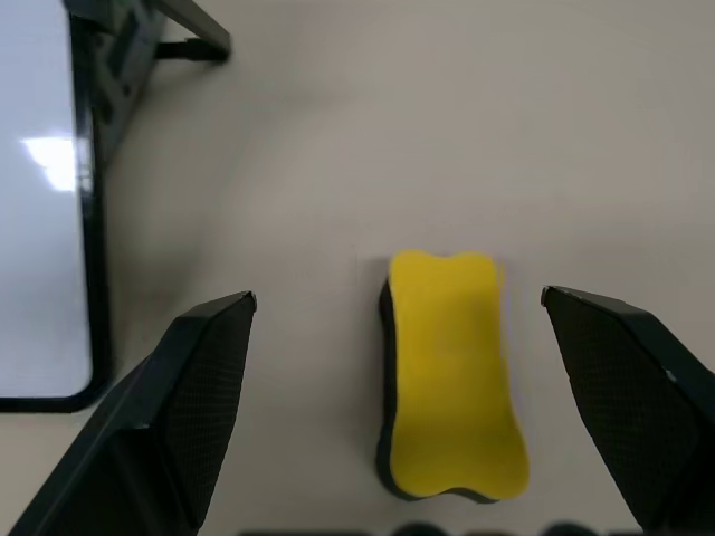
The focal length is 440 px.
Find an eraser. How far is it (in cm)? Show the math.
Position in the image: (455, 372)
Edge pixels: (452, 493), (457, 254)
Size in the image = sqrt((457 - 452)^2 + (493 - 254)^2) = 239 px
True size ≈ 7.1 cm
Distance from the camera = focal length * true size / size in the image = 440 * 7.1 / 239 = 13.1 cm
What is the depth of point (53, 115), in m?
0.123
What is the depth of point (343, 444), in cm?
13.2
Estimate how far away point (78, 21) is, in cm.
11.8
